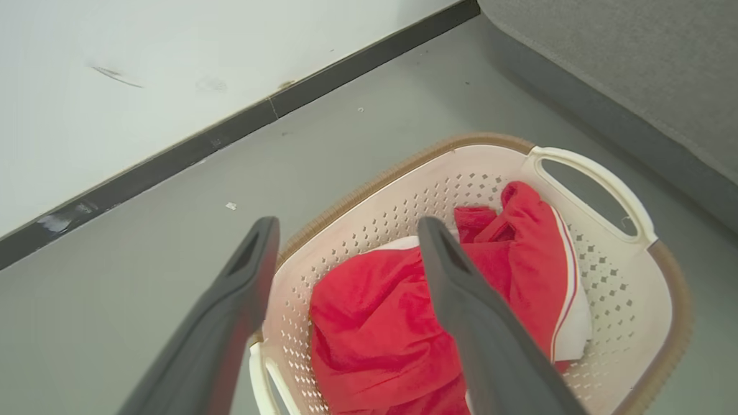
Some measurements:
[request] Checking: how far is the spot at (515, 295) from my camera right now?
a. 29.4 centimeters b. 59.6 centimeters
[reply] a.
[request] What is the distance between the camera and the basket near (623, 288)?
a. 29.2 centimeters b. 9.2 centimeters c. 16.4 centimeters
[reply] a.
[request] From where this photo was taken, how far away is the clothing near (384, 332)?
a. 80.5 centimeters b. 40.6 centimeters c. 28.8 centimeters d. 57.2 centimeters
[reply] c.
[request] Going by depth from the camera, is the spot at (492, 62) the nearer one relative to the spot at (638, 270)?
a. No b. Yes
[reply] a.
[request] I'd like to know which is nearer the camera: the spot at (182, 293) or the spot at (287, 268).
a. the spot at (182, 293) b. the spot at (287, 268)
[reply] b.
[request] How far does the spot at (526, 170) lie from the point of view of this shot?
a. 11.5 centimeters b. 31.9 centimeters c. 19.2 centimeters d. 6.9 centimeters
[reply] b.
